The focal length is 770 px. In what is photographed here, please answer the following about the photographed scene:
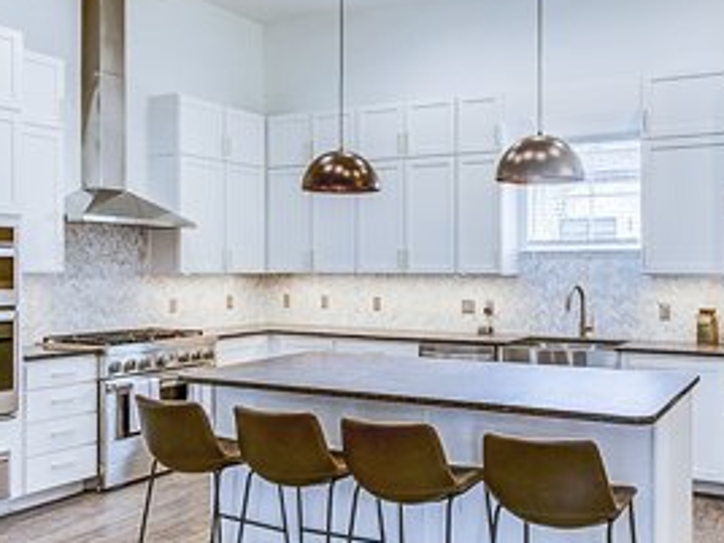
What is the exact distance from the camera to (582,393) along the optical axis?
9.93 feet

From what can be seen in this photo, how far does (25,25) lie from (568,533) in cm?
472

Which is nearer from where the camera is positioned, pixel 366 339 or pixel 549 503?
pixel 549 503

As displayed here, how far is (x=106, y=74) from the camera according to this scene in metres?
5.81

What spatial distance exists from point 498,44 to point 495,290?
1933mm

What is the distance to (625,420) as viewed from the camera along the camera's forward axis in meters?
2.51

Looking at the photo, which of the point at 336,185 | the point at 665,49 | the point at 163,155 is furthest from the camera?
the point at 163,155

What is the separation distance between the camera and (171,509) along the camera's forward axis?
4844 mm

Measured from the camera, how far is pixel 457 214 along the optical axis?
580 centimetres

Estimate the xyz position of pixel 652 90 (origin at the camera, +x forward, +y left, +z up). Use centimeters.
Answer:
(484, -190, 118)

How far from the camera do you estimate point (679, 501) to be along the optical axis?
3.08 m

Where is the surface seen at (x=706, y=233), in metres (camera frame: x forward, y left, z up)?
(4.65, -2.19, 0.24)

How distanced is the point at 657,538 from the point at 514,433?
677 mm

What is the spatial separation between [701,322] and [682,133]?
1249mm

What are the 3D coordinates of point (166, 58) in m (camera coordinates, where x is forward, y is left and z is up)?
(6.46, 1.51, 1.69)

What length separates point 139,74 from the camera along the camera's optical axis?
6234 mm

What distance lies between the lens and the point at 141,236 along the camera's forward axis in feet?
20.6

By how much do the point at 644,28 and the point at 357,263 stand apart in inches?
112

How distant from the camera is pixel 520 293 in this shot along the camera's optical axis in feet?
19.2

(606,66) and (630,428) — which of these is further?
(606,66)

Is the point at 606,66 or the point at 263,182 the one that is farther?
the point at 263,182

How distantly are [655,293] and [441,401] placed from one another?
2901 millimetres

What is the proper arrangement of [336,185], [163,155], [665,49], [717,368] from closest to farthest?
[336,185], [717,368], [665,49], [163,155]
